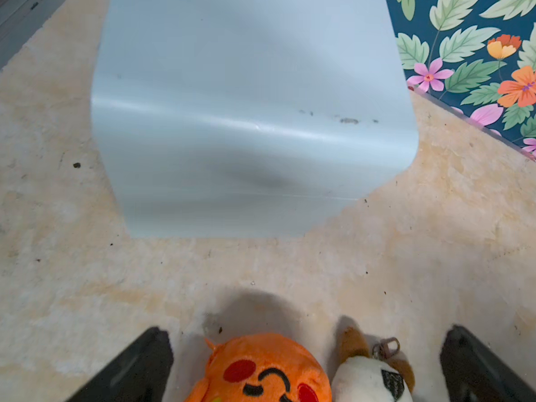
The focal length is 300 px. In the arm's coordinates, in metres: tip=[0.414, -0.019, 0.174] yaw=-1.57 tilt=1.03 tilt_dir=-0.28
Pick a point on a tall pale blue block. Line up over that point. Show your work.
Tall pale blue block: pixel (249, 62)
Spot straight below the gripper: (230, 344)
Gap right in the image ≈ -0.032 m (measured parallel to the ground, though from here the point appears right of the landing spot)
Gap up in the image ≈ 0.090 m
Image right, in the arm's axes = (cos(yaw), sin(yaw)) = (cos(-1.57), sin(-1.57)) = (0.001, -1.000)
Image up, in the arm's axes = (-sin(yaw), cos(yaw)) = (1.000, 0.001)
Move = gap right × image right + gap up × image up = -0.032 × (0.001, -1.000) + 0.090 × (1.000, 0.001) = (0.090, 0.032) m
Target = tip + move = (0.414, -0.019) + (0.090, 0.032) = (0.504, 0.013) m
Length of the move = √(0.090² + 0.032²) = 0.096 m
Already lined up (within 0.02 m)? 0.096 ≥ 0.02, so no
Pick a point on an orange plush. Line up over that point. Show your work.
Orange plush: pixel (263, 389)
Spot straight below the gripper: (230, 344)
Gap right in the image ≈ 0.018 m
Gap up in the image ≈ -0.022 m
Image right, in the arm's axes = (cos(yaw), sin(yaw)) = (cos(-1.57), sin(-1.57)) = (0.001, -1.000)
Image up, in the arm's axes = (-sin(yaw), cos(yaw)) = (1.000, 0.001)
Move = gap right × image right + gap up × image up = 0.018 × (0.001, -1.000) + (-0.022) × (1.000, 0.001) = (-0.022, -0.018) m
Target = tip + move = (0.414, -0.019) + (-0.022, -0.018) = (0.392, -0.037) m
Length of the move = √((-0.022)² + (-0.018)²) = 0.028 m
Already lined up (within 0.02 m)? 0.028 ≥ 0.02, so no
